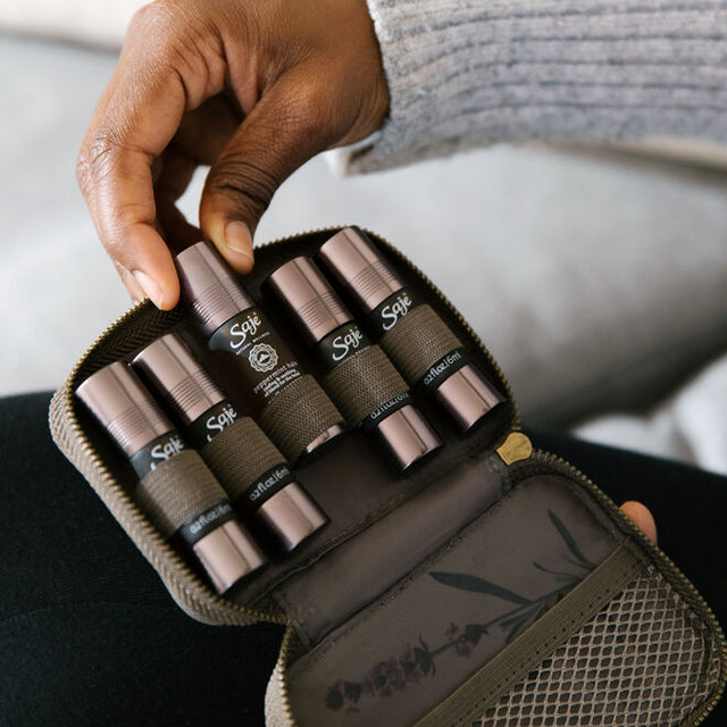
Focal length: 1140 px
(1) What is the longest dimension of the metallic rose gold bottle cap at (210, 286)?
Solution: 0.026 m or so.
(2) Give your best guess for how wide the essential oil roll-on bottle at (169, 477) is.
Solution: Just about 0.023 m.
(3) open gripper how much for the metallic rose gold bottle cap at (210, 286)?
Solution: 0.018 m wide.
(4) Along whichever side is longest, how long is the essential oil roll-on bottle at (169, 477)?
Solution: Probably 0.075 m.
